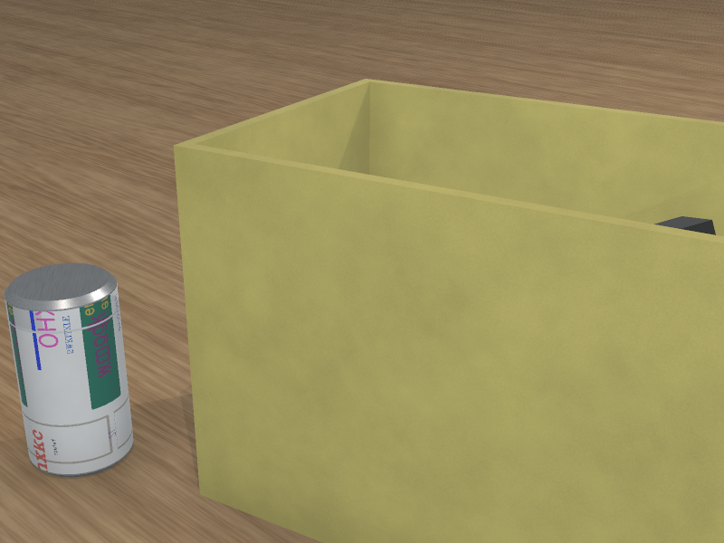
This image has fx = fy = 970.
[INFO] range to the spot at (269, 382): 53 cm
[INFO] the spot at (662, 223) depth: 54 cm
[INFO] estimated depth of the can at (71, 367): 57 cm
